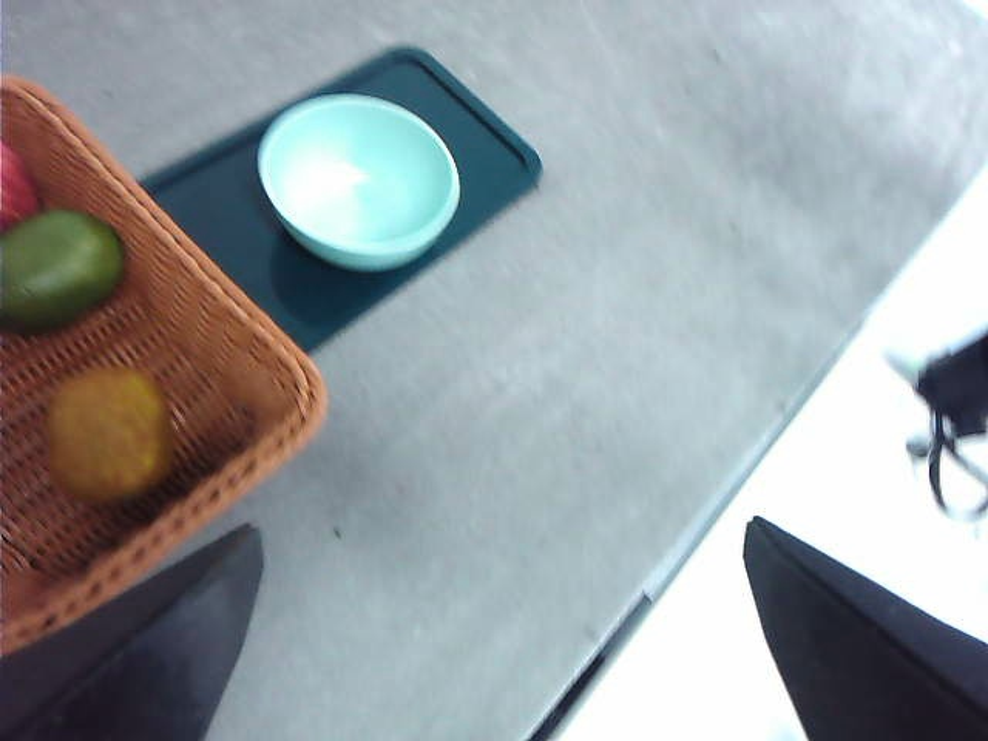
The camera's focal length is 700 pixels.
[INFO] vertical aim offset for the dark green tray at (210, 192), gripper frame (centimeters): up 1.8
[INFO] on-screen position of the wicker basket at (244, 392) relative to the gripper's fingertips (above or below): above
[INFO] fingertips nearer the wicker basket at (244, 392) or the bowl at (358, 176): wicker basket
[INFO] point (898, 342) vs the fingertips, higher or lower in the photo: higher
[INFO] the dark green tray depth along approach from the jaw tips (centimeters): 38.3
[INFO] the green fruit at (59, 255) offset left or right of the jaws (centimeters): left 23.6
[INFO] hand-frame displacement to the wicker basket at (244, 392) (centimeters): left 15.0, down 8.1, forward 26.5
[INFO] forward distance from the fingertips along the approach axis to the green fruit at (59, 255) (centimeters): 26.4
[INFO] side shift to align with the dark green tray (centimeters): left 20.0
